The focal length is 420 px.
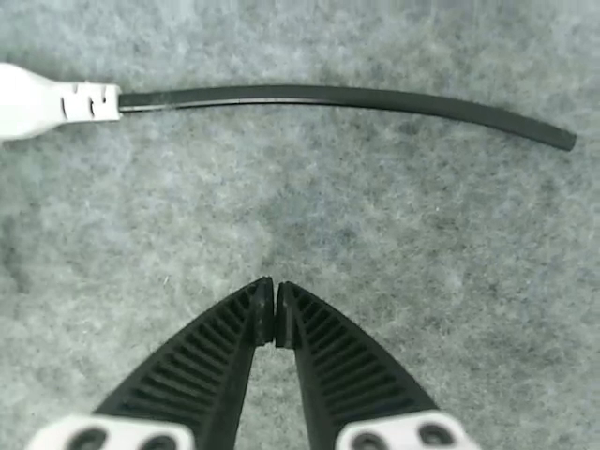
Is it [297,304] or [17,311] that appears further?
[17,311]

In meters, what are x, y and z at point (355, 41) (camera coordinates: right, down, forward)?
(0.017, -0.050, 0.119)

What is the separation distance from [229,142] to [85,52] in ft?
0.154

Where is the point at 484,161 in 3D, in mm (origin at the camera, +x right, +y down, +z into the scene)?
(55, -17, 125)

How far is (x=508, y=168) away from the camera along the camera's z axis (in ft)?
0.412

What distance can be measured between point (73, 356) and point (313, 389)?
90 millimetres

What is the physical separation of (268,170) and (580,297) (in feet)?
0.341

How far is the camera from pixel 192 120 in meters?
0.124

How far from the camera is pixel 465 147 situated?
0.124 m

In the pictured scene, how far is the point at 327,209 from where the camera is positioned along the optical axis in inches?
5.03

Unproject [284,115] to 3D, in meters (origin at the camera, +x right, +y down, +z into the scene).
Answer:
(-0.003, -0.030, 0.123)

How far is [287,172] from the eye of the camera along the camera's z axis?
12.6 cm

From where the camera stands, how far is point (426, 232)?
5.07 inches

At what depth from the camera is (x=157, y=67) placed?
12.1cm

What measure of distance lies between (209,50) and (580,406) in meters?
0.161

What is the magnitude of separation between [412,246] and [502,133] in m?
0.041

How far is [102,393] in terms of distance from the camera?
140 mm

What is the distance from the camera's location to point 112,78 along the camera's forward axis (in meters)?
0.122
